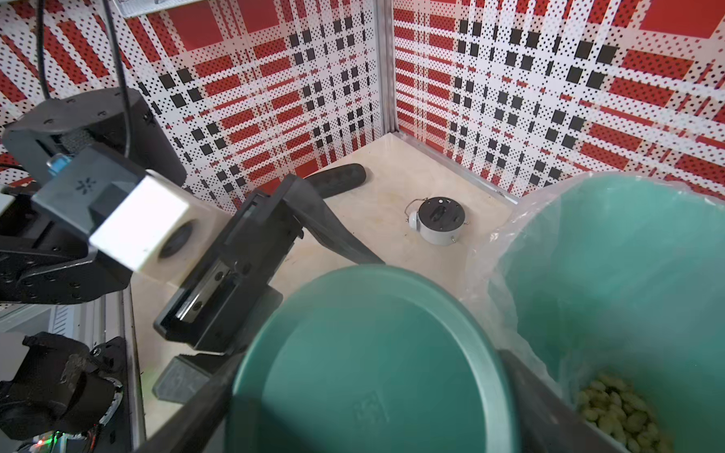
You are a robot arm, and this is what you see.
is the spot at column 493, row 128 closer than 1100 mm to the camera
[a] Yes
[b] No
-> [a]
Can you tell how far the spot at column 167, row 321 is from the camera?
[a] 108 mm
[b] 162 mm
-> [b]
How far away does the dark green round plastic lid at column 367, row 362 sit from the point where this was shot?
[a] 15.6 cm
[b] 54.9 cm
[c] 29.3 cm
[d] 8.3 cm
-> [d]
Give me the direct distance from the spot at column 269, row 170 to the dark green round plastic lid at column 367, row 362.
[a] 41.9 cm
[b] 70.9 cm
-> [b]
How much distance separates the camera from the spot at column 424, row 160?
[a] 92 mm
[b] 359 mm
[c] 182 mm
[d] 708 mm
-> [d]
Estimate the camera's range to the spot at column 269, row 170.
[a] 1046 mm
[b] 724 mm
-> [b]
